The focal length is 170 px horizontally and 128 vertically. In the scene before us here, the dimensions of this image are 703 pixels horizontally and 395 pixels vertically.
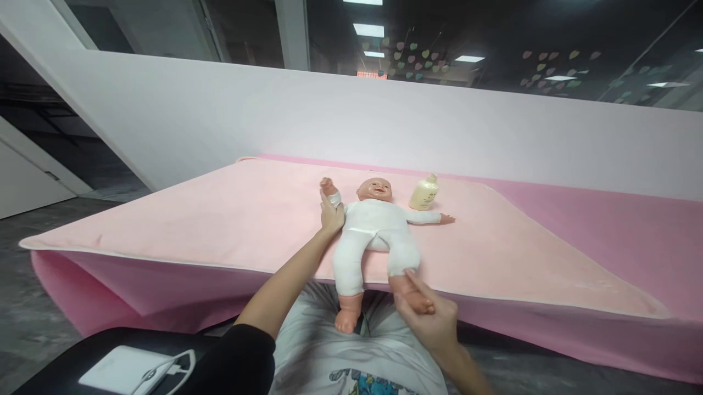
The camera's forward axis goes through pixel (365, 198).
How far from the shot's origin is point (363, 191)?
536mm

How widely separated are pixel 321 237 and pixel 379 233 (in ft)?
0.441

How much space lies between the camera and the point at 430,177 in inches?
20.54

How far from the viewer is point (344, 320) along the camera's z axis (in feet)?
0.920

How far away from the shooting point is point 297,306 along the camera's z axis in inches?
18.31

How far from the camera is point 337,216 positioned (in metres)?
0.440

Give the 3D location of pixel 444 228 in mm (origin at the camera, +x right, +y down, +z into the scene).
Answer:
(239, 119, 514)

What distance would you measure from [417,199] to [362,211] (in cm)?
20.8

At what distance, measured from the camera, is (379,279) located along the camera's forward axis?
352 millimetres

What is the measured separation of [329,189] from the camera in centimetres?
45.1

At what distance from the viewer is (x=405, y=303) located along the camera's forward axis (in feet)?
0.763

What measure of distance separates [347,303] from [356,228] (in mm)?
183

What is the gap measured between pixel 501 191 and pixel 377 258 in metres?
0.980

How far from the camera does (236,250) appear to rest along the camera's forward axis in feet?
1.248

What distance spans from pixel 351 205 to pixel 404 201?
9.32 inches

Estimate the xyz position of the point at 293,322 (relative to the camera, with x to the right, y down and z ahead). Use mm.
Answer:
(-175, 402, 419)

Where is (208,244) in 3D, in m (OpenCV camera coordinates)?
(-0.353, 0.137, 0.385)

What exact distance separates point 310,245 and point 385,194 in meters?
0.278
